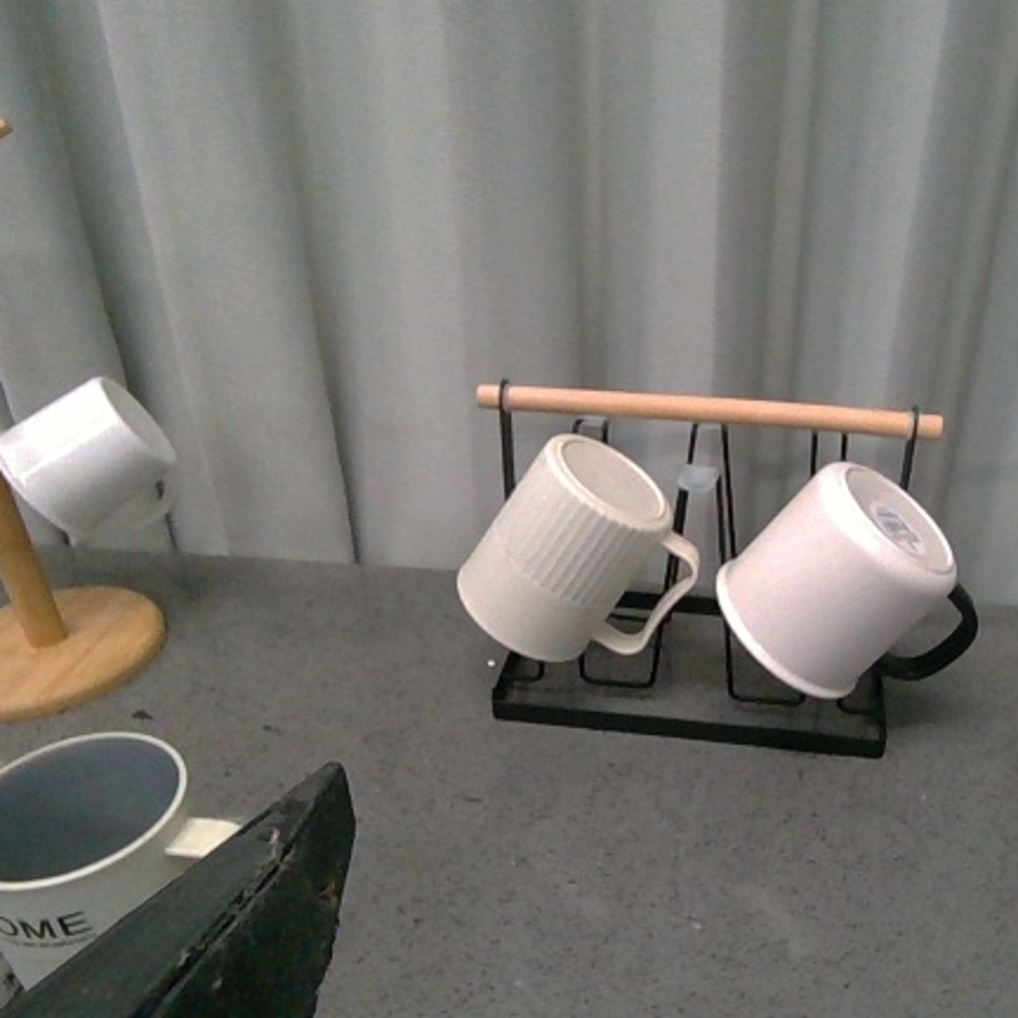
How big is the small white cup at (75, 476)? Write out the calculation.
True span ~ 8.3 cm
Edge pixels: (29, 502), (161, 429)
Apparent span = sqrt((161 - 29)**2 + (502 - 429)**2) = 151 px
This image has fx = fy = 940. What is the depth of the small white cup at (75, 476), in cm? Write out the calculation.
Distance from the camera = focal length * true span / apparent span = 940 * 8.3 / 151 = 51.7 cm
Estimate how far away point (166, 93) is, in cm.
51.9
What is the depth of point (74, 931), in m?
0.333
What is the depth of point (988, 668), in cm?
60.5
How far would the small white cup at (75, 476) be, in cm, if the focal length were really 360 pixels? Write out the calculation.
Distance from the camera = focal length * true span / apparent span = 360 * 8.3 / 151 = 19.8 cm
